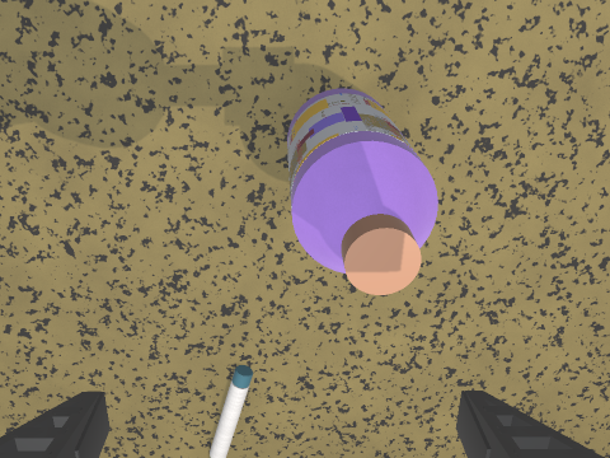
**Is the marker at (231, 411) more in the foreground than the bottle at (359, 191)?
A: Yes B: No**
B

**What's the range from the camera to point (55, 356)?
A: 86 cm B: 43 cm**
B

**hey which is further back, point (181, 48) or point (146, 456)
A: point (146, 456) B: point (181, 48)**
A

**Point (36, 149) or point (555, 275), which one's closer?
A: point (36, 149) B: point (555, 275)**
A

**Compute the depth of point (590, 283) in camera coordinates.
A: 19 cm B: 92 cm C: 42 cm D: 9 cm**
C

**Could you check if point (24, 238) is closer to the camera than 23 cm?
A: Yes B: No**
B

